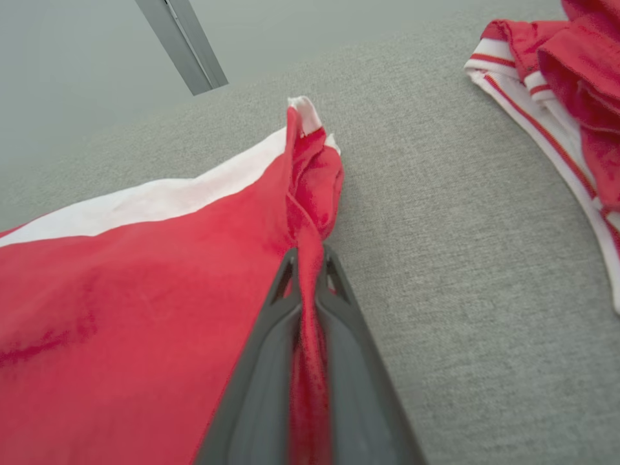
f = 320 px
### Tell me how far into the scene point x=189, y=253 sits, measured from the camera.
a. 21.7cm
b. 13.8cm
b

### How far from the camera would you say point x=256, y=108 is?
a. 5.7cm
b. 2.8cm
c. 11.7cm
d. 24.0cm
d

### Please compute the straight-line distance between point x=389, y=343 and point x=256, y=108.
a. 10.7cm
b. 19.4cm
b

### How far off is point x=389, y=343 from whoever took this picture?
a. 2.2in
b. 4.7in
b

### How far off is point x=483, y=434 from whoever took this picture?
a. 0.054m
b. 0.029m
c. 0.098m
c

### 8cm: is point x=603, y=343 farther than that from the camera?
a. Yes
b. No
a

